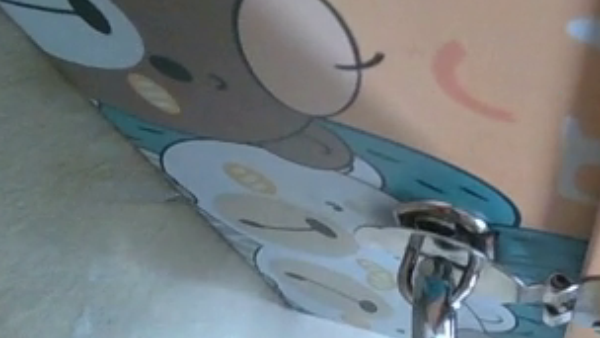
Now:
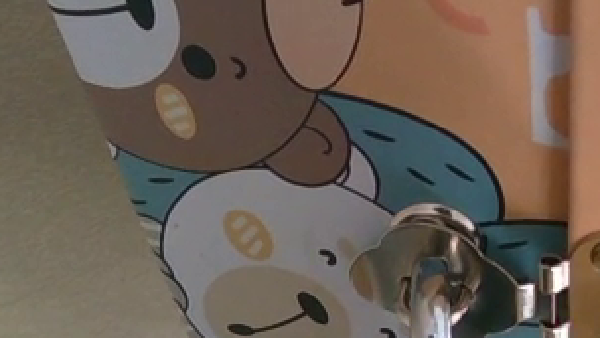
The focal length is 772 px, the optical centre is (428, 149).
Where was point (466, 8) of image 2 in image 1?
moved
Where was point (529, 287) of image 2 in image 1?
moved
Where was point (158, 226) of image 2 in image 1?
moved
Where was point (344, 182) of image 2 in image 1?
moved
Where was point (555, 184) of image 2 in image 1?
moved
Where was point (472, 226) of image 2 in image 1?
moved
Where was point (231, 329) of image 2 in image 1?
moved
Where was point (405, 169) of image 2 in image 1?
moved
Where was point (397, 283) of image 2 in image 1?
moved
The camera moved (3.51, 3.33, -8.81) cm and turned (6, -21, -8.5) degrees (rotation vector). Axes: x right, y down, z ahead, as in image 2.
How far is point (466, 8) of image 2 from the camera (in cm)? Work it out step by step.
Same point in image 1: it moved, so can't triangulate
Depth by eye ≈ 7.5 cm
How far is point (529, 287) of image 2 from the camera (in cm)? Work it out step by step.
Same point in image 1: it moved, so can't triangulate
Depth by eye ≈ 9.3 cm
